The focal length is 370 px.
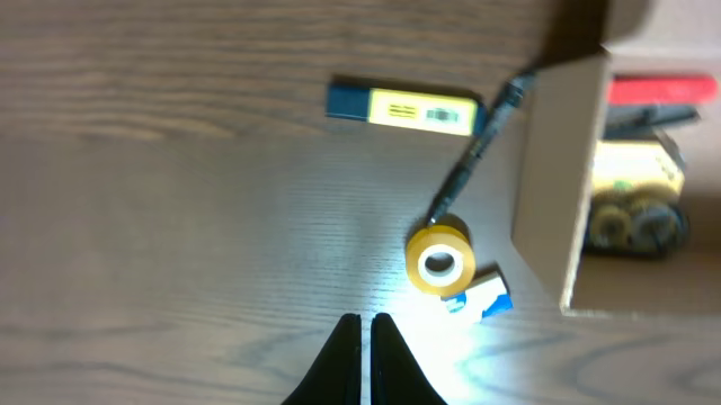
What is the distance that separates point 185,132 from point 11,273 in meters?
0.24

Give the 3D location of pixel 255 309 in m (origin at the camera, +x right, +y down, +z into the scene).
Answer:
(-0.101, 0.100, 0.339)

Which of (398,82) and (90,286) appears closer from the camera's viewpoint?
(398,82)

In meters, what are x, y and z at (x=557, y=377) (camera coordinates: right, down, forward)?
(0.177, 0.160, 0.331)

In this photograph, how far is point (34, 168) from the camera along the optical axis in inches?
12.62

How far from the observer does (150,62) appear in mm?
286

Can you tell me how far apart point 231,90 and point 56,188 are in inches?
7.52

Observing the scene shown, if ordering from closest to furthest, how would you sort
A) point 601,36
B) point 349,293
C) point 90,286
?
1. point 601,36
2. point 349,293
3. point 90,286

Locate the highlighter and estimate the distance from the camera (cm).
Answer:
(402, 109), 26.5 cm

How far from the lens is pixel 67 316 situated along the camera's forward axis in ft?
1.19

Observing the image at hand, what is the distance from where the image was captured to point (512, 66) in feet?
0.86

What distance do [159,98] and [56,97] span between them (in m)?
0.09

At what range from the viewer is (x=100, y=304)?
35.5 centimetres

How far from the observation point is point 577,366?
326mm

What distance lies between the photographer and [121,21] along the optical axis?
0.915 ft

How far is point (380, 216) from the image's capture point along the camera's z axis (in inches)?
11.95

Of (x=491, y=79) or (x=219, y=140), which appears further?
(x=219, y=140)

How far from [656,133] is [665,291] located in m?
0.12
